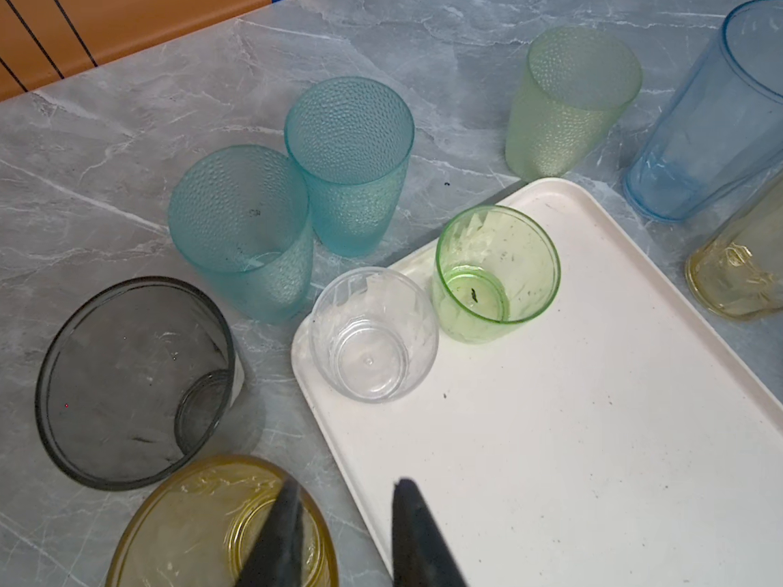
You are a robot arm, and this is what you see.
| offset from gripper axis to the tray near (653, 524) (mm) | right by 193, then down by 186 |
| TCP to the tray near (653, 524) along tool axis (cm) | 12 |
